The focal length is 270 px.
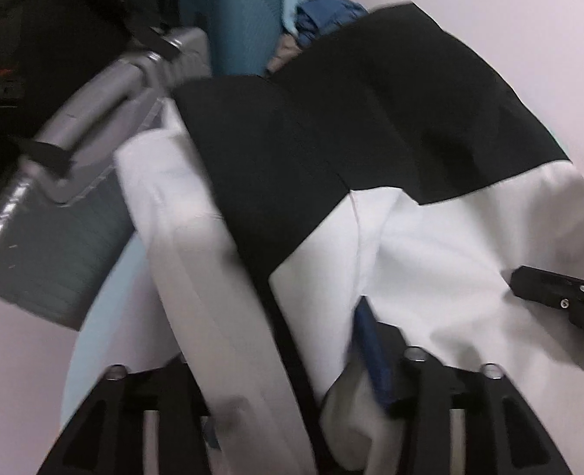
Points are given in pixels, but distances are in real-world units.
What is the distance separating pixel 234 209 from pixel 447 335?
118 millimetres

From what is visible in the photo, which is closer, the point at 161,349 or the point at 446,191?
the point at 446,191

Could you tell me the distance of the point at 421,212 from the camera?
137 millimetres

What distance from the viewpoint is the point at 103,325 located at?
0.262 metres

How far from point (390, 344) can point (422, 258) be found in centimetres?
6.3

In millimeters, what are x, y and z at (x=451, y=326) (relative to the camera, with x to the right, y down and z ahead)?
(83, 46, 115)

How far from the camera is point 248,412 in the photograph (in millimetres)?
64

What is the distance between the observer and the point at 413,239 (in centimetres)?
12.9

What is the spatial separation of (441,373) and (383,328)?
2.9cm

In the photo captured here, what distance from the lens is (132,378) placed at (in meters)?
0.062

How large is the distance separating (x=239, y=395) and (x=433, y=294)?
0.106m

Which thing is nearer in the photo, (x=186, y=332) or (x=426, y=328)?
(x=186, y=332)

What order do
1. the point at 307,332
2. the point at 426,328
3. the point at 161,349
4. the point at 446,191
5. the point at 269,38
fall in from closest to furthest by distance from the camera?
the point at 307,332
the point at 426,328
the point at 446,191
the point at 161,349
the point at 269,38

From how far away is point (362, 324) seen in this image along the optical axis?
0.089 meters

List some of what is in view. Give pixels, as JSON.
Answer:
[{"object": "teal suitcase", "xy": [236, 14]}, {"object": "grey suitcase", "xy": [58, 235]}]

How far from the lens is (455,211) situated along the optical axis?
0.449 feet

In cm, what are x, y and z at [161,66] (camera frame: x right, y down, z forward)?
(-18.3, -23.6, 28.1)

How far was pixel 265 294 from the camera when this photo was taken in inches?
3.60
